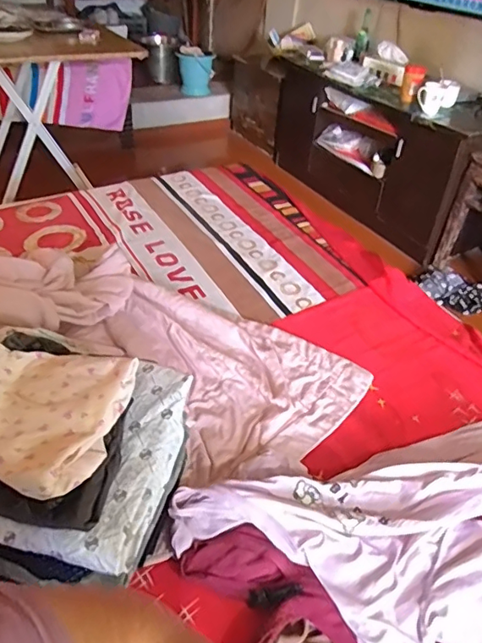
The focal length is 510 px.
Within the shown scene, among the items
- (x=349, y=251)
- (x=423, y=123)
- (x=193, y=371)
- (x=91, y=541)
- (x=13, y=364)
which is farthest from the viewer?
(x=423, y=123)

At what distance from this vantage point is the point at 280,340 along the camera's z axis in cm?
102.5

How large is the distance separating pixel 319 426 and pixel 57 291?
53.7 centimetres

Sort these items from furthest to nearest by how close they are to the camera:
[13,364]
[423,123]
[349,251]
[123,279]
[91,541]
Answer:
[423,123] → [349,251] → [123,279] → [13,364] → [91,541]

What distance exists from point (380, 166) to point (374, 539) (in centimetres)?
207.0

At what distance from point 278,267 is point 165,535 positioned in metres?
0.701

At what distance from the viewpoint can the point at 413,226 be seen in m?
2.367

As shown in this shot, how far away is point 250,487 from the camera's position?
71.3cm

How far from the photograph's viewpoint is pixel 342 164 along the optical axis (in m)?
2.692

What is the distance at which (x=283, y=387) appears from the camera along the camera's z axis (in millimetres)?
916

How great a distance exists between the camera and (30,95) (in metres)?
2.167

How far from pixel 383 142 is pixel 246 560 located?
215.2cm

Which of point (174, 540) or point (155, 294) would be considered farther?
point (155, 294)

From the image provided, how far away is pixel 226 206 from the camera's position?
1.464m

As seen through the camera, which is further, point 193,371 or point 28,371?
point 193,371

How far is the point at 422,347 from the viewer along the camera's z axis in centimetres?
104.5

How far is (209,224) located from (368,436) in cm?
75.5

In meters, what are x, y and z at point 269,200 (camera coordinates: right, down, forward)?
(0.088, -0.379, 1.567)

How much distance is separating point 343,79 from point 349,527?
2.279 metres

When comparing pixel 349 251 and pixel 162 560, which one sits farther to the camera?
pixel 349 251

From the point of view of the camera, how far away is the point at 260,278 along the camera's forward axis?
3.967ft

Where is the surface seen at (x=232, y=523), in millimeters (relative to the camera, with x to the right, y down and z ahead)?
(-10, 260, 701)

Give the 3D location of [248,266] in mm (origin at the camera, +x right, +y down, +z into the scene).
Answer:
(18, -137, 1245)
